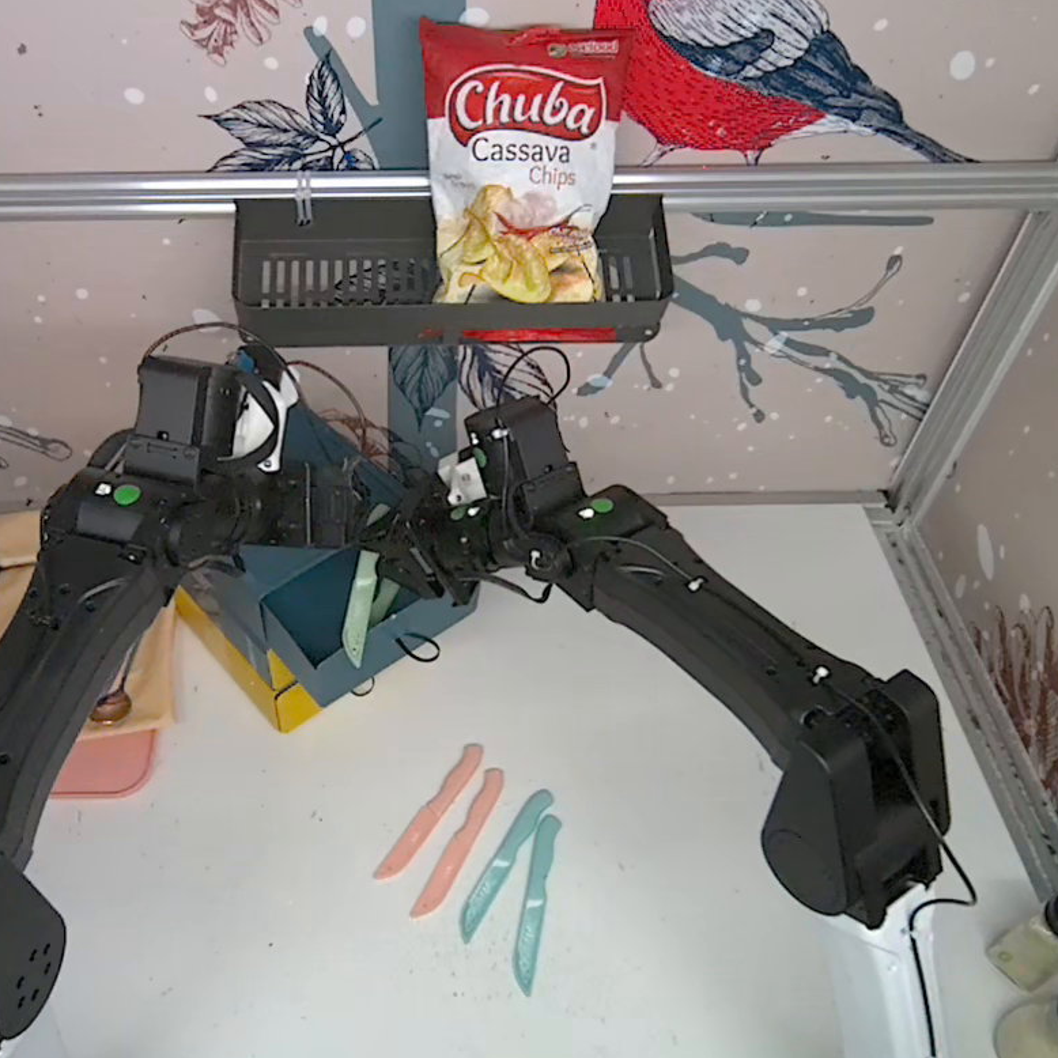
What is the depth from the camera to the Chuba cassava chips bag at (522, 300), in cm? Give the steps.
Physical size ≈ 14.8 cm
Edge pixels: (439, 298), (604, 302)
Size in pixels = √((604 - 439)² + (302 - 298)²) = 165 px
Focal length ≈ 990 px
Depth = focal length × physical size / size in pixels = 990 × 14.8 / 165 = 88.8 cm
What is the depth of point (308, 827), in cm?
96.1
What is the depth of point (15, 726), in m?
0.49
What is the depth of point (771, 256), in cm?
106.0
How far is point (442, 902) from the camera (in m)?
0.91
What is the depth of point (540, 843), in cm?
93.9
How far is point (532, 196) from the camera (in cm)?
84.9
